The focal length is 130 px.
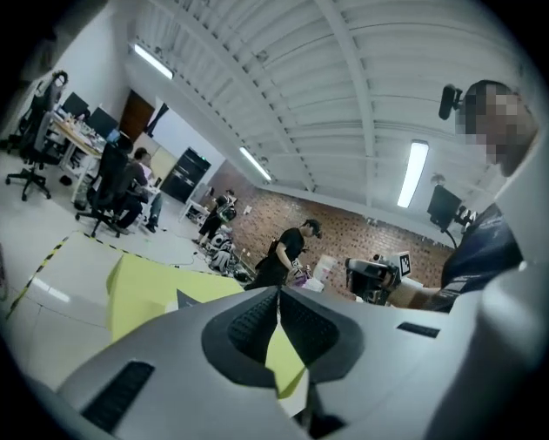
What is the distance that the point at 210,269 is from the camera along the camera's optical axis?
2.225 m

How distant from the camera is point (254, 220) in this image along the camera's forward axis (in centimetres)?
412.7

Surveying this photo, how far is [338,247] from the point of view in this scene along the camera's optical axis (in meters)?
2.465

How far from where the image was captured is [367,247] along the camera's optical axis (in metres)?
2.151

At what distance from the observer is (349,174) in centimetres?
234.7

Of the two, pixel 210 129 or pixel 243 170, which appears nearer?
pixel 210 129

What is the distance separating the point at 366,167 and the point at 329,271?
1871 mm

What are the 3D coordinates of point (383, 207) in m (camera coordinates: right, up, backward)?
(2.264, 0.261, -2.266)

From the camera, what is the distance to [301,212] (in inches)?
131.54

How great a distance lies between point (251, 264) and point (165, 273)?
10.325 ft

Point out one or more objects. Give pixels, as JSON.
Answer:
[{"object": "table", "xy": [145, 280]}]

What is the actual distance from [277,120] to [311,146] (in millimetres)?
807

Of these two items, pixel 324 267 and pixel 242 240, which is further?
pixel 242 240

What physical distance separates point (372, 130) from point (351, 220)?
179.8 cm

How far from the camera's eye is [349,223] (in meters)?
2.548

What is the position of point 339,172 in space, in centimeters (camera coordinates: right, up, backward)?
(134.6, 98.0, -247.1)

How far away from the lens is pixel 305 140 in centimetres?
221.7

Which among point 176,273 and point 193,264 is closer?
point 176,273
